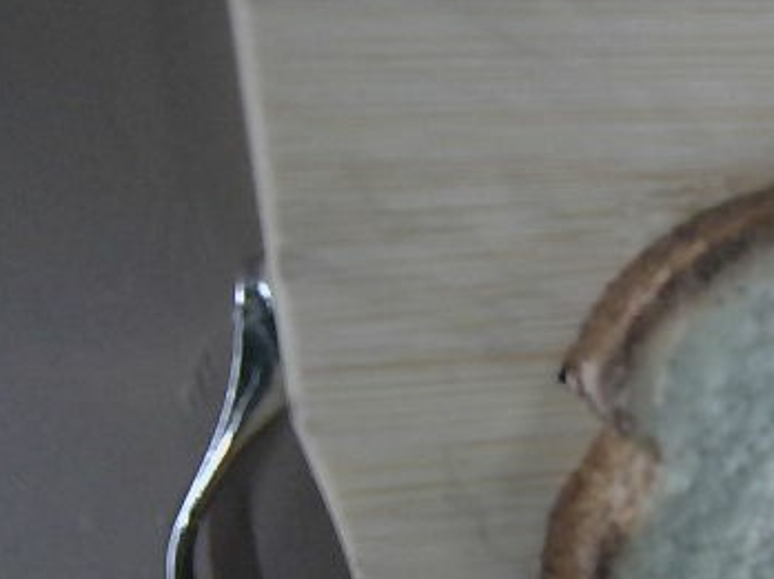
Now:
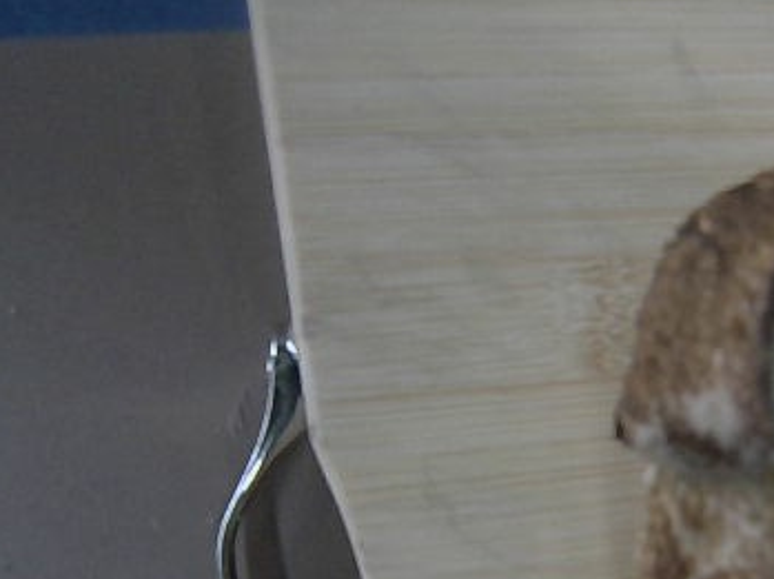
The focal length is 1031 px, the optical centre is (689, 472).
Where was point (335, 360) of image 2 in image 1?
[326, 312]
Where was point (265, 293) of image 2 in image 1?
[231, 217]
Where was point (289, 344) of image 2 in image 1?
[262, 288]
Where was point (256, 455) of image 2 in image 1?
[218, 438]
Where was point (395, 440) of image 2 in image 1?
[407, 423]
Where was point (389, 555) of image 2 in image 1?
[397, 577]
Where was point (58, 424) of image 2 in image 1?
out of view
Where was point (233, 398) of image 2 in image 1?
[190, 359]
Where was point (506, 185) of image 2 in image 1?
[567, 69]
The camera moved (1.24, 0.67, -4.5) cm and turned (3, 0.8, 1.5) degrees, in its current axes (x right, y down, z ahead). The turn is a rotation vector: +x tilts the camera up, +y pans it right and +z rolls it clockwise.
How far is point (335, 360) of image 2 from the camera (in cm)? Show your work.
Same point in image 1: (326, 312)
Lens distortion: small
Corrected for the turn = (326, 312) rotated by (-3, -0.8, -1.5) degrees = (309, 376)
Parallax in x = 309 − 335 = -26 px
Pixels from centre = 309 − 689 = -380 px
Depth = (focal length × move right − pixels from centre × move ahead) / parallax = (1031 × 1.24 − (-380) × (-4.5)) / (-26) = (1278.44 − 1710) / (-26) = -431.56 / (-26) = 16.6 cm
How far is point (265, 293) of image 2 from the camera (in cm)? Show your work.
Same point in image 1: (231, 217)
Lens distortion: small
Corrected for the turn = (231, 217) rotated by (-3, -0.8, -1.5) degrees = (213, 284)
Parallax in x = 213 − 265 = -52 px
Pixels from centre = 213 − 689 = -476 px
Depth = (focal length × move right − pixels from centre × move ahead) / parallax = (1031 × 1.24 − (-476) × (-4.5)) / (-52) = (1278.44 − 2142) / (-52) = -863.56 / (-52) = 16.6 cm
